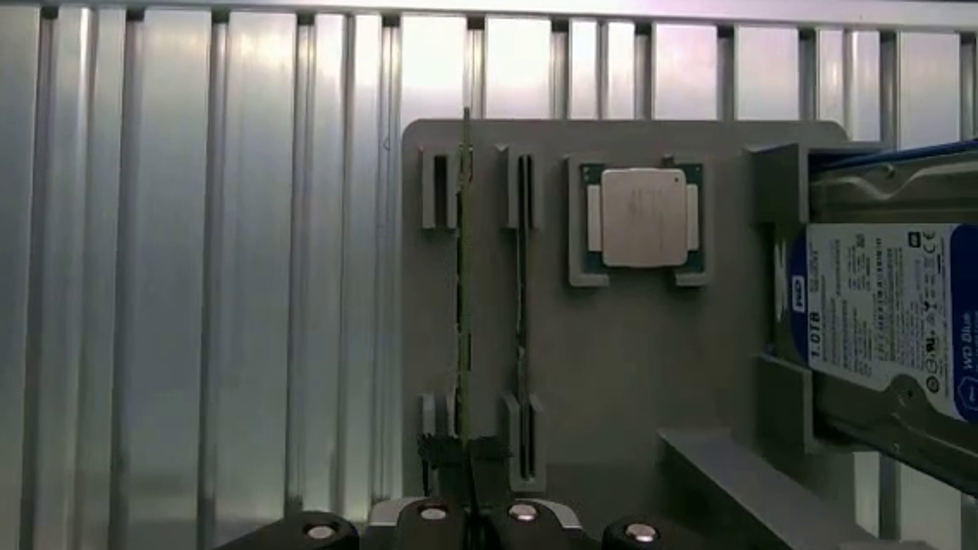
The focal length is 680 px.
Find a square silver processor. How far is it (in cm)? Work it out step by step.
Pixel: (643, 196)
Edge pixels: (643, 168), (646, 266)
Size in the image = √((646 − 643)² + (266 − 168)²) = 98 px
Real size ≈ 4.3 cm
Distance = focal length × real size / size in the image = 680 × 4.3 / 98 = 29.8 cm
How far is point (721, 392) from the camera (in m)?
0.306
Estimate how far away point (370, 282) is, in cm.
31.1
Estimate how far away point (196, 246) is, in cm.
30.9
